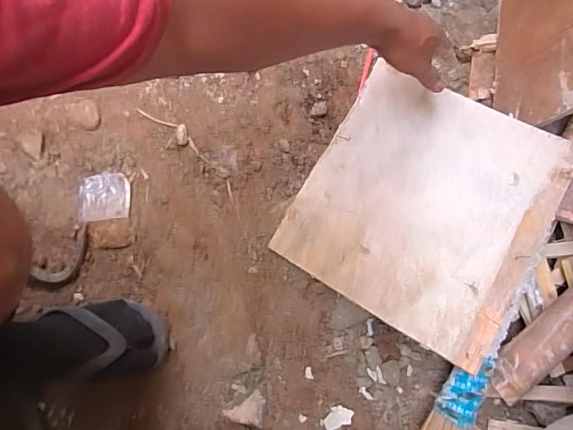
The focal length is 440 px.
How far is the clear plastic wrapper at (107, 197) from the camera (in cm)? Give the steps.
Edges: (78, 197), (130, 197)
Physical span ≈ 7.8 cm
Apparent span = 130 − 78 = 52 px
Distance = focal length × physical span ÷ apparent span = 440 × 7.8 ÷ 52 = 66.0 cm
